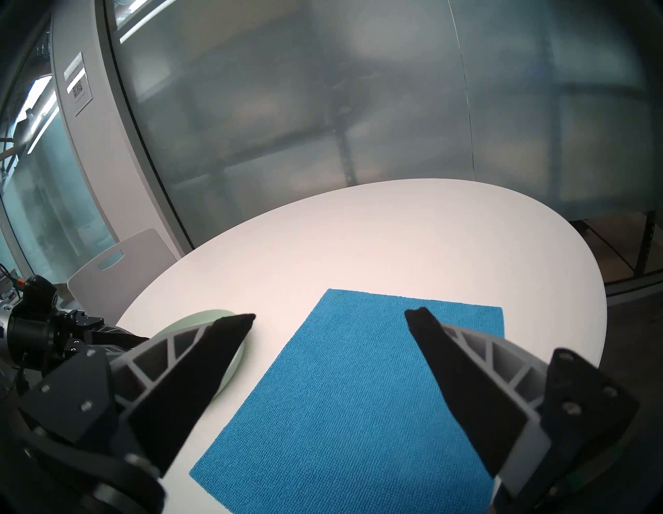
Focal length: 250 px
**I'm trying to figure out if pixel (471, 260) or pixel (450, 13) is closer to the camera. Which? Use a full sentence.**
When pixel (471, 260) and pixel (450, 13) are compared by distance to the camera, the closer is pixel (471, 260).

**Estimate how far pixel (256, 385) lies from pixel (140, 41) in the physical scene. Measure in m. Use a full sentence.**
distance from pixel (140, 41) to pixel (256, 385) is roughly 1.406 meters

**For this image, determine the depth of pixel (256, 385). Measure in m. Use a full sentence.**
Seen from the camera, pixel (256, 385) lies at a depth of 0.263 meters.

